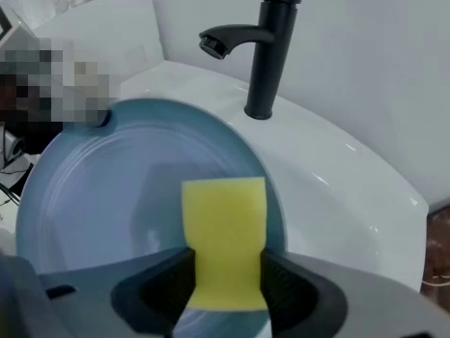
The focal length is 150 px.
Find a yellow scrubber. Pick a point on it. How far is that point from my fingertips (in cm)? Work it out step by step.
Where the fingertips would meet: at (217, 246), depth ≈ 10.7 cm
Yellow scrubber: at (225, 211), depth ≈ 9.5 cm
Ahead = object depth - fingertip depth = 9.5 - 10.7 = -1.2 cm
Right of the fingertips ≈ 0.6 cm
Down from the fingertips ≈ -3.0 cm
Straight-line distance = √(ahead² + right² + down²) = √((-1.2)² + 0.6² + (-3.0)²) = 3.3 cm
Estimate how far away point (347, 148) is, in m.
0.179
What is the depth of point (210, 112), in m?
0.225
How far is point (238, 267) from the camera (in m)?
0.088
